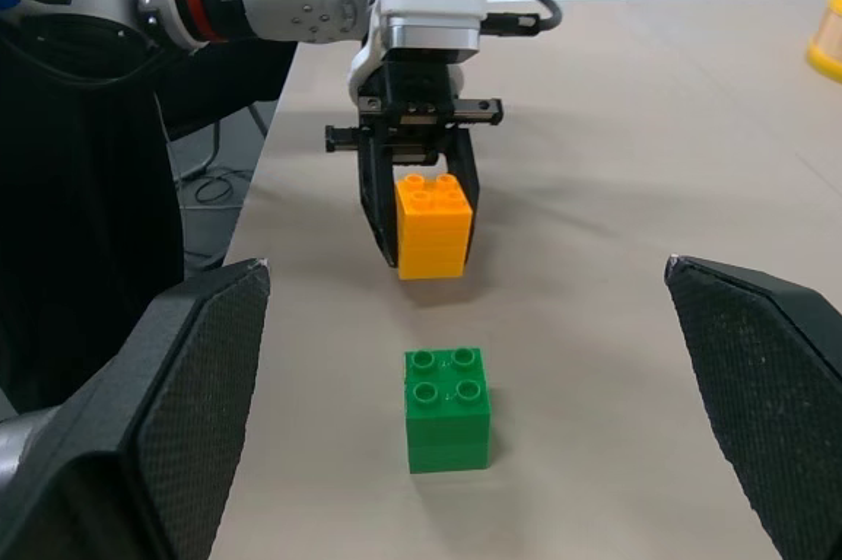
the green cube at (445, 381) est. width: 2.8 centimetres
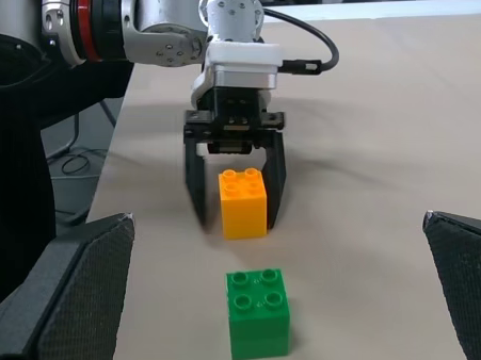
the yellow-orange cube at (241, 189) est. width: 3.0 centimetres
